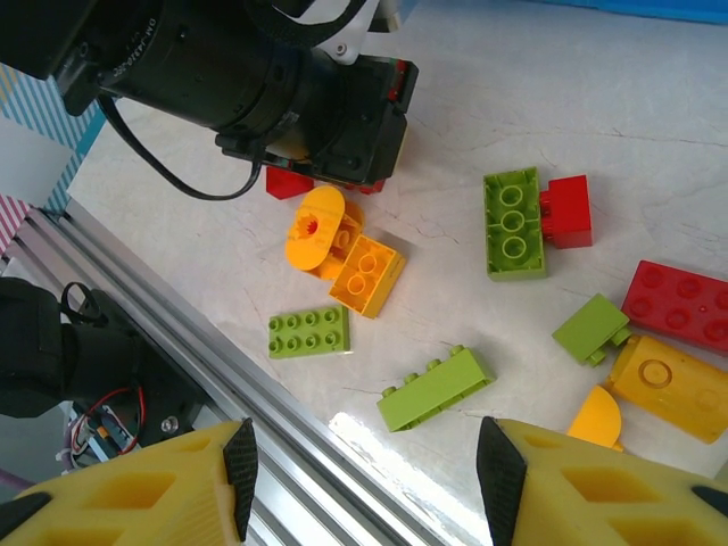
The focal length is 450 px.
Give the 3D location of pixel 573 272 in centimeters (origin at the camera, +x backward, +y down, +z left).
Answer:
(-25.9, -0.1, -12.5)

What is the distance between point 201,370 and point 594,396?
293 millimetres

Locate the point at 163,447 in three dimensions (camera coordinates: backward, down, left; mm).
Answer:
(-77, 30, 34)

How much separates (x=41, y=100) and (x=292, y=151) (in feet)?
1.60

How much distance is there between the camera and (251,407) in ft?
1.12

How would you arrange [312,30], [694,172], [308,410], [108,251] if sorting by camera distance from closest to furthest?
[312,30] → [694,172] → [308,410] → [108,251]

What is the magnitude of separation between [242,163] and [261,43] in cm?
24.9

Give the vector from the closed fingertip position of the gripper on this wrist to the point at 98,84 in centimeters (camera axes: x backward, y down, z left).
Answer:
(-5.8, -10.0, 9.0)

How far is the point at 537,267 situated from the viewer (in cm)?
24.9

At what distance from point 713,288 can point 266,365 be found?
0.28 metres

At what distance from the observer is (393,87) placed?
21.8cm

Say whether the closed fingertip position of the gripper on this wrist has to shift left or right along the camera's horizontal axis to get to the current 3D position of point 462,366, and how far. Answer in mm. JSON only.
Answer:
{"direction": "right", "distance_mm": 55}

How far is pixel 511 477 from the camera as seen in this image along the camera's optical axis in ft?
0.24

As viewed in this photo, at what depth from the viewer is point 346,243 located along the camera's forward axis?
0.32 meters

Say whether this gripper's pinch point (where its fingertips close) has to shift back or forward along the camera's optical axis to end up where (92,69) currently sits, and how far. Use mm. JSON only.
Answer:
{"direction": "forward", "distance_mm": 54}

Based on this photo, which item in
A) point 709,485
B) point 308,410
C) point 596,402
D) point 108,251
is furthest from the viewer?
point 108,251

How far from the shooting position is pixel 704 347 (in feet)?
0.70

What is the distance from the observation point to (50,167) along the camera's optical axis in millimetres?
572

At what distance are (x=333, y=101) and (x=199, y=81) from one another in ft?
0.24

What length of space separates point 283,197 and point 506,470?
317mm

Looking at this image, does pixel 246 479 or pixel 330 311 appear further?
pixel 330 311

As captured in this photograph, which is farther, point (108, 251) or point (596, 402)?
point (108, 251)

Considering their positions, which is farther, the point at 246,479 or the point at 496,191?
the point at 496,191

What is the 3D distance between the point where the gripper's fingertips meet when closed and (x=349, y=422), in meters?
0.22

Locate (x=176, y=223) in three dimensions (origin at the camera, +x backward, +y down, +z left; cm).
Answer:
(-43.2, -5.0, 17.6)

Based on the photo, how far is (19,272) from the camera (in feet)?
1.79

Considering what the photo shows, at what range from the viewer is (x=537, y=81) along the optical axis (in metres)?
0.30
